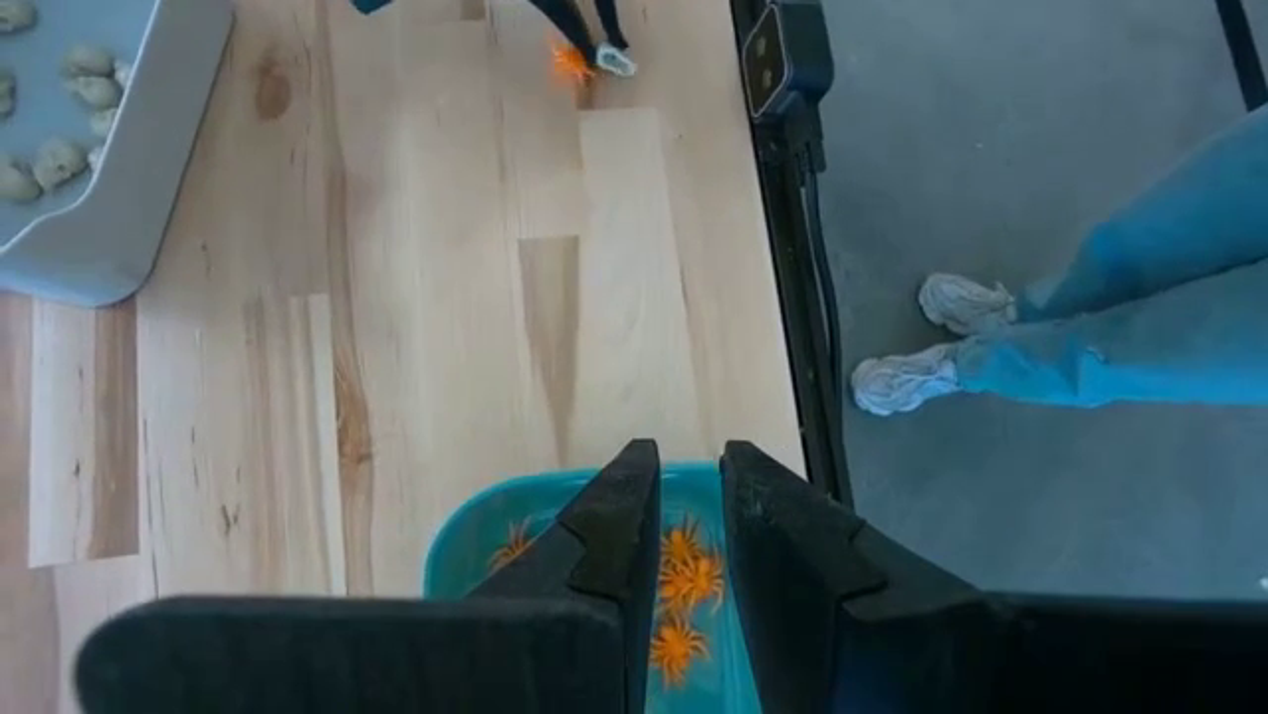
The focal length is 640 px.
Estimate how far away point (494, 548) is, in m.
0.295
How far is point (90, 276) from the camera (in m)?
0.270
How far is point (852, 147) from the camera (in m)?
1.292
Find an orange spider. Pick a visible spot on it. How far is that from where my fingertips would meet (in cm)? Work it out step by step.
Where the fingertips would meet: pixel (697, 474), depth ≈ 11.0 cm
Orange spider: pixel (680, 645), depth ≈ 29.8 cm
Forward = object depth − fingertip depth = 29.8 − 11.0 = 18.8 cm
Right of the fingertips ≈ 1.0 cm
Down from the fingertips ≈ 11.3 cm
Total distance = √(forward² + right² + down²) = √(18.8² + 1.0² + 11.3²) = 22.0 cm
